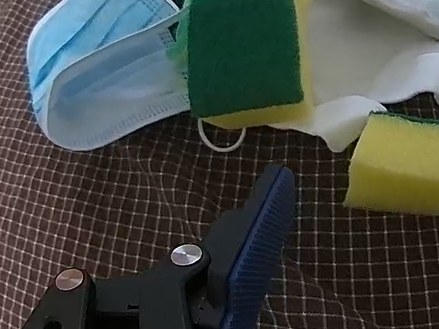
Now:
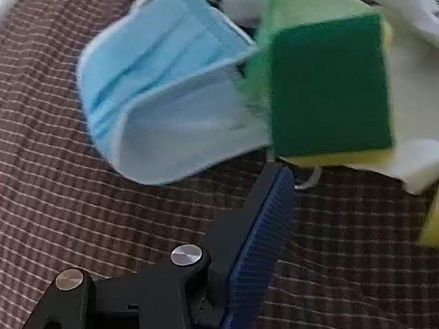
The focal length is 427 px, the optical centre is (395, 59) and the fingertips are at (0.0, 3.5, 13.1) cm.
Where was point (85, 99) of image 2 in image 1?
[31, 79]
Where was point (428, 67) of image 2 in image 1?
[358, 23]
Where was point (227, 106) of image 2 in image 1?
[160, 73]
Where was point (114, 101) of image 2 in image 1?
[53, 76]
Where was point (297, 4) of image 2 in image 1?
out of view
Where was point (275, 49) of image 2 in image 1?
[193, 10]
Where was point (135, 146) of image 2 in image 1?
[70, 116]
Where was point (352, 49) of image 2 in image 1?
[267, 5]
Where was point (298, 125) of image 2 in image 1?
[215, 84]
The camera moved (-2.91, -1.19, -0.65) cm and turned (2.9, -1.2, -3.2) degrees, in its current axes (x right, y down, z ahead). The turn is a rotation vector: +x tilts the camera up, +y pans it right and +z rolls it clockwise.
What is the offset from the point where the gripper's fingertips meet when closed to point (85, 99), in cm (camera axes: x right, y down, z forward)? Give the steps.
In image 1: (31, 79)
Lens distortion: too large to triangulate
Estimated depth ≈ 16.1 cm
Right of the camera ≈ -14.6 cm
Down from the camera ≈ 1.9 cm
From the fingertips = (right, down, depth) - fingertips = (-14.6, 1.9, 16.1) - (0.0, 3.5, 13.1) = (-14.6, -1.6, 3.0) cm
Between the fingers? no
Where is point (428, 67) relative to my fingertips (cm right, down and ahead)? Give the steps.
In image 1: (358, 23)
Lens distortion: small
Corrected for the turn = (358, 23) rotated by (-2.9, 1.2, 3.2) degrees = (369, 43)
Disparity in x = 369 - 428 = -59 px
Pixels from centre = 369 - 395 = -26 px
Depth = (focal length · move right - pixels from centre · move ahead) / disparity = (427 · (-2.91) - (-26) · (-0.65)) / (-59) = (-1242.57 - 16.9) / (-59) = -1259.47 / (-59) = 21.3 cm
Right of the camera = (x - centre x) · depth / focal length = (428 - 395) · 21.3 / 427 = 1.6 cm
Down from the camera = (y - centre y) · depth / focal length = (67 - 59) · 21.3 / 427 = 0.4 cm
From the fingertips = (right, down, depth) - fingertips = (1.6, 0.4, 21.3) - (0.0, 3.5, 13.1) = (1.6, -3.1, 8.2) cm
Between the fingers? no
